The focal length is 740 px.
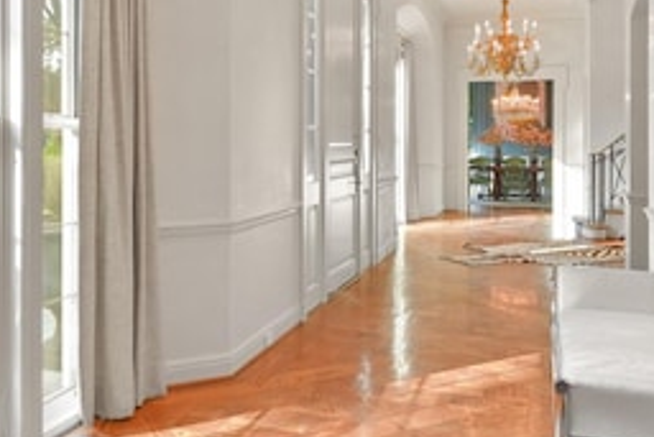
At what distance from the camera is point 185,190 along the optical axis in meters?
3.75

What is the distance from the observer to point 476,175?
14.8 meters

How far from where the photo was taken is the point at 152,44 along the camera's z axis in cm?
350

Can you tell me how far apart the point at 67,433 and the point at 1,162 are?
1.21 meters

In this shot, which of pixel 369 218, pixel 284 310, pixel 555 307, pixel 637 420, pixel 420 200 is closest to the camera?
pixel 637 420

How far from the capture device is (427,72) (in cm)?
1137

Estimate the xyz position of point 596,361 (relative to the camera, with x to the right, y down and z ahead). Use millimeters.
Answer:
(929, 479, 2671)

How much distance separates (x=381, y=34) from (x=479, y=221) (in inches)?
200

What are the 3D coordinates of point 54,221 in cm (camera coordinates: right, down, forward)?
(-121, 0, 324)

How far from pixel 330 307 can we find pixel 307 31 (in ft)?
6.69

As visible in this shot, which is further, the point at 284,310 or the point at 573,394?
the point at 284,310

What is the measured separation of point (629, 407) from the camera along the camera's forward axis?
224 cm

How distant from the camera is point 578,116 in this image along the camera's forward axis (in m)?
11.6

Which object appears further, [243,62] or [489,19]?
[489,19]

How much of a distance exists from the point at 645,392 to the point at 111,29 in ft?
7.96

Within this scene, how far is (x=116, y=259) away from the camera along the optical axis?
3.24 m

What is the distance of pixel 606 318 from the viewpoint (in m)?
3.38

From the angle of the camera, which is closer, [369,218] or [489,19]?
[369,218]

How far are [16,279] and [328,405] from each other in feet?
5.06

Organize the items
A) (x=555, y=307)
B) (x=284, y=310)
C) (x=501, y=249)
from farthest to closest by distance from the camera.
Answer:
(x=501, y=249) → (x=284, y=310) → (x=555, y=307)

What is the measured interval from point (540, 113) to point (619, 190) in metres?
5.25

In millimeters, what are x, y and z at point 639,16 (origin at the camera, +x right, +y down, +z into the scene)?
(2246, -1471, 5275)

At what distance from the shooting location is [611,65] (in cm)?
970
